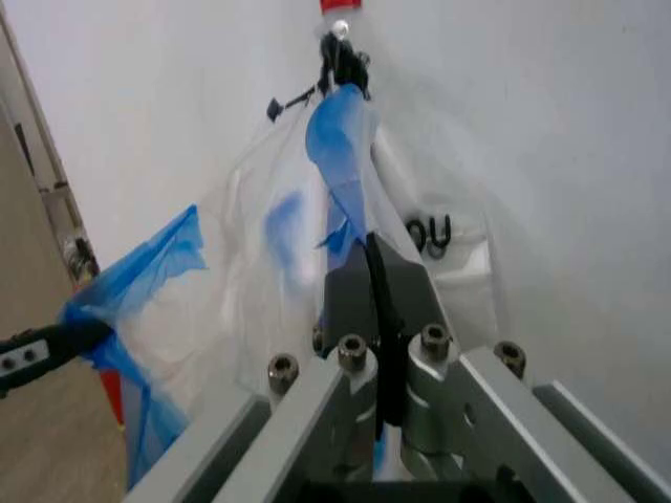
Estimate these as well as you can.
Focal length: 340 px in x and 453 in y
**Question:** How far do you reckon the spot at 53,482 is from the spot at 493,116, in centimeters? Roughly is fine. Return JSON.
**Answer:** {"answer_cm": 134}

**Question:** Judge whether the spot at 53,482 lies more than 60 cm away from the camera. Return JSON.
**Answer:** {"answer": true}

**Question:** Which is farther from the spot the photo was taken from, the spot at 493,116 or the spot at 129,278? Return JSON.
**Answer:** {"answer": "spot at 493,116"}

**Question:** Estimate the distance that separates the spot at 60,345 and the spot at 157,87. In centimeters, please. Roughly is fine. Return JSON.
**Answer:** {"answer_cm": 50}

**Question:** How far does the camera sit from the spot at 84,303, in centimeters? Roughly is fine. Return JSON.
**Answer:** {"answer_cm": 23}

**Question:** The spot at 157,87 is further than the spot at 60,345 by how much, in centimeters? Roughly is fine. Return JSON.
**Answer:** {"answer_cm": 40}

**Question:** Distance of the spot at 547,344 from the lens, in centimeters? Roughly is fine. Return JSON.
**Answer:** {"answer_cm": 44}

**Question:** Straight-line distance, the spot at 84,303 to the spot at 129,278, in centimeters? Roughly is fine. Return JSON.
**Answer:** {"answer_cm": 3}

